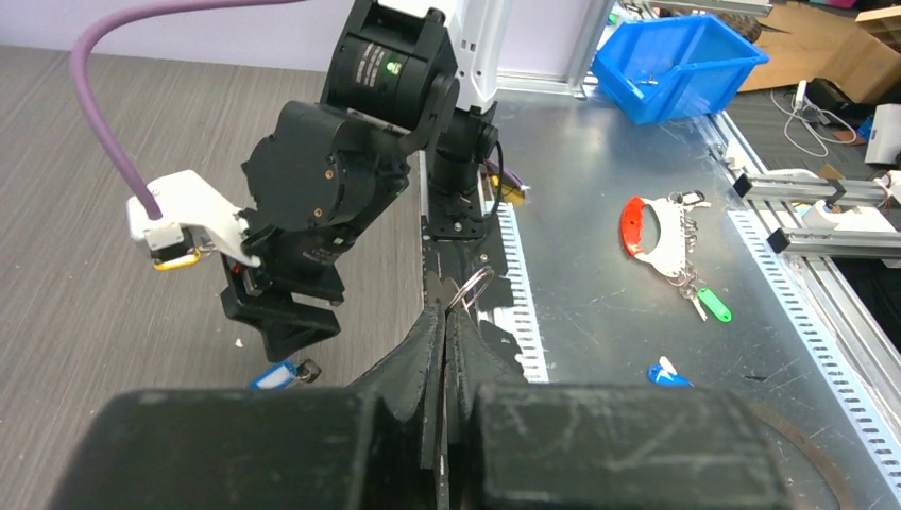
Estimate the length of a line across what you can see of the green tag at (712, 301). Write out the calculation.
Actual size ≈ 4.9 cm
Opposite edges: (701, 289), (729, 320)
Size in the image = √((729 − 701)² + (320 − 289)²) = 42 px
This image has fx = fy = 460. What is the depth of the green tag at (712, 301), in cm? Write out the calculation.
Depth = focal length × actual size / size in the image = 460 × 4.9 / 42 = 53.7 cm
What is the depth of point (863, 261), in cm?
68.2
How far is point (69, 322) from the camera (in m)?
0.455
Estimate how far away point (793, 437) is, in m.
0.478
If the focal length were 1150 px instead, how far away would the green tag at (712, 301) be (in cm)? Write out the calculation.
Depth = focal length × actual size / size in the image = 1150 × 4.9 / 42 = 134.2 cm
